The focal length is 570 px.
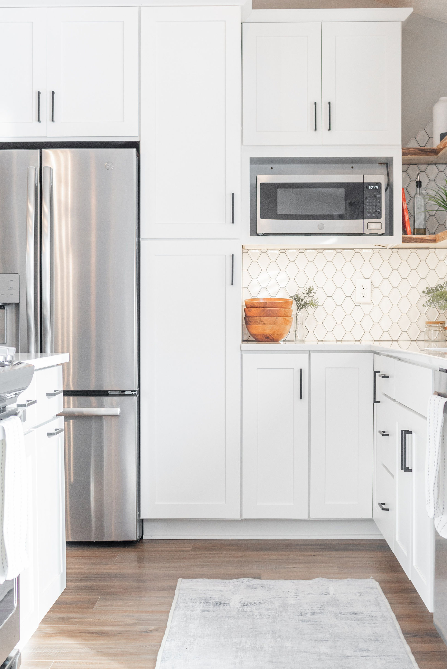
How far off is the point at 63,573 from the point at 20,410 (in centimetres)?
73

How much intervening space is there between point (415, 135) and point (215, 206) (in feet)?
4.36

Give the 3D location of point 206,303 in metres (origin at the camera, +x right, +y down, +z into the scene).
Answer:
(-0.08, -0.14, 2.67)

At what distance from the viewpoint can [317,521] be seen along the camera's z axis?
8.95ft

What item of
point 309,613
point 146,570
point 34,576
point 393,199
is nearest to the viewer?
point 34,576

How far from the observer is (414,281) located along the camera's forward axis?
10.4ft

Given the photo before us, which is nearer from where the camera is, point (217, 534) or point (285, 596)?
point (285, 596)

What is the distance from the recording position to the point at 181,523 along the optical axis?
2728mm

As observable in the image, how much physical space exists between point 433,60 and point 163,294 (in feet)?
6.73

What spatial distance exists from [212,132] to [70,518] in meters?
1.90

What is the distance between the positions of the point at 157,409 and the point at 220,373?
1.10 feet

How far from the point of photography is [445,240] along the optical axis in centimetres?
276

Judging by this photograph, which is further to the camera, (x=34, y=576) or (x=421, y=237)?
(x=421, y=237)

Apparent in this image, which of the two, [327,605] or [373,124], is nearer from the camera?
[327,605]

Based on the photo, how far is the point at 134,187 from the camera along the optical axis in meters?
2.60

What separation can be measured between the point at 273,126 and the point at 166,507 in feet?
6.28

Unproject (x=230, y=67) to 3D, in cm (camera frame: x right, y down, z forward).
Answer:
(4, -125, 265)

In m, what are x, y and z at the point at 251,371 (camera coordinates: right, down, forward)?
(0.13, 0.17, 2.66)

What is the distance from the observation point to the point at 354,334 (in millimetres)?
3196

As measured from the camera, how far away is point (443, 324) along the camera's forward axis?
2.99 m

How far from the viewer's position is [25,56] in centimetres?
268

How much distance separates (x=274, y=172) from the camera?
302 centimetres

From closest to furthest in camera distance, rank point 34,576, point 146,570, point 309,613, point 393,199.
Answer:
point 34,576 → point 309,613 → point 146,570 → point 393,199
